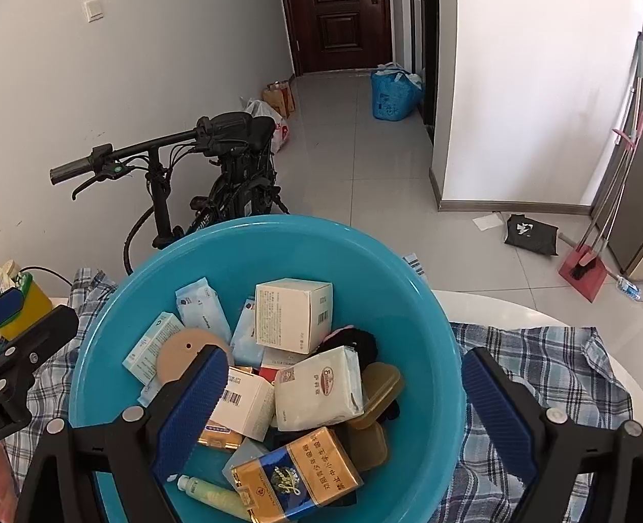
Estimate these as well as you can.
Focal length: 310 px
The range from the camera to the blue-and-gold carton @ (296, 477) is 18.1 cm.
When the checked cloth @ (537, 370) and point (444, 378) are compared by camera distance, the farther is the checked cloth @ (537, 370).
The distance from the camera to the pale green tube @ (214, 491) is 21.3 cm.
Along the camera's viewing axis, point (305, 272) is 31.9 cm out.
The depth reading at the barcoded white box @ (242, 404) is 22.3 cm.
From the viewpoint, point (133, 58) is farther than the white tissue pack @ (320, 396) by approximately 69.3 cm.
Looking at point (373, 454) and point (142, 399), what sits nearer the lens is point (373, 454).
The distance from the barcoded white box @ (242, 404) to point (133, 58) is 138.0 cm.
